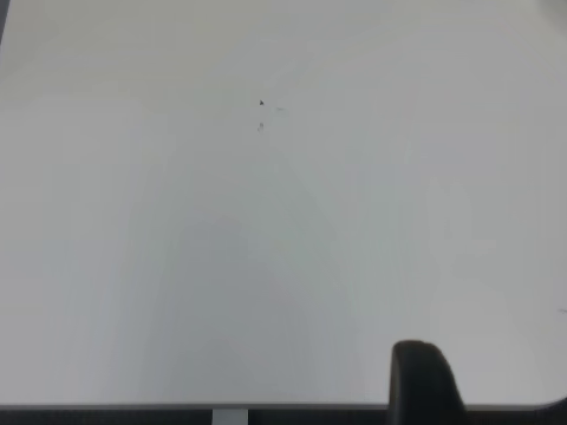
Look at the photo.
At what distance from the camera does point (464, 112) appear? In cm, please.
57.2 cm

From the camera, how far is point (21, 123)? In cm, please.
58.6 cm

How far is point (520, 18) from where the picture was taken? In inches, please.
24.1 in

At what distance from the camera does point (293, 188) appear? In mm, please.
549 mm

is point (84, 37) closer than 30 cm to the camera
no

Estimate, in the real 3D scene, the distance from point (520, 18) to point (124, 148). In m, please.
0.342 m

